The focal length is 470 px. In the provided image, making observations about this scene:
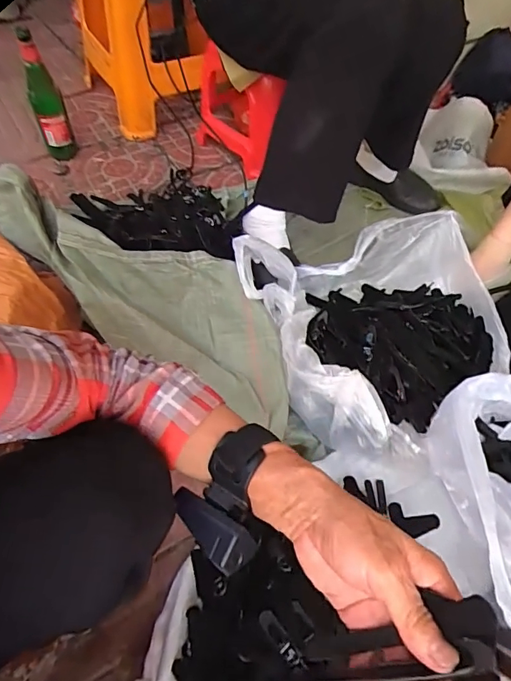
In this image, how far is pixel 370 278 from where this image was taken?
84.6cm

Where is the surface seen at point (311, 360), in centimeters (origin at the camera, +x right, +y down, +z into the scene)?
(7.8, 2.8, 65.6)

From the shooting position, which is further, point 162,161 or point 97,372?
point 162,161

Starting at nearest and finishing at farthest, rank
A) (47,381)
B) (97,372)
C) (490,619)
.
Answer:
1. (490,619)
2. (47,381)
3. (97,372)

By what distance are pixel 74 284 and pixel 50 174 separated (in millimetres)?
551

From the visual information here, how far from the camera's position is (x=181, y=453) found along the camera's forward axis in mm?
357

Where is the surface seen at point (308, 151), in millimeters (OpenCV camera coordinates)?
(110, -389, 964)

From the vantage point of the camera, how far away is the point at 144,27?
3.440ft

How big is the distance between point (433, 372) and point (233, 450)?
0.48 metres

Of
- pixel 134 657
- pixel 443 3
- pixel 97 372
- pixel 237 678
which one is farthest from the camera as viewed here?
pixel 443 3

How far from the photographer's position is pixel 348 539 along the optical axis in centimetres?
27.1

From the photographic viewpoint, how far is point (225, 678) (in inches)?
20.03

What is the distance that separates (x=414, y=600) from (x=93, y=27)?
1359 mm

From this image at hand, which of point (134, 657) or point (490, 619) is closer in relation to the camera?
point (490, 619)

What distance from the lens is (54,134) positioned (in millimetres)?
1081

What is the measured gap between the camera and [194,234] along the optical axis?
85.7 cm

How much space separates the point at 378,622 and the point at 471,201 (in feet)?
2.96

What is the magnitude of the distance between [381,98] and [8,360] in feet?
2.63

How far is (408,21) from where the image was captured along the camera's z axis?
67.8 cm

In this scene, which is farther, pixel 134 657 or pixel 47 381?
pixel 134 657

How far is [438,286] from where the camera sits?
0.81 meters

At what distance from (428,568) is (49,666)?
0.52 m

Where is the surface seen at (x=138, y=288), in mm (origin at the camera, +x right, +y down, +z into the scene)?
(-188, -84, 750)
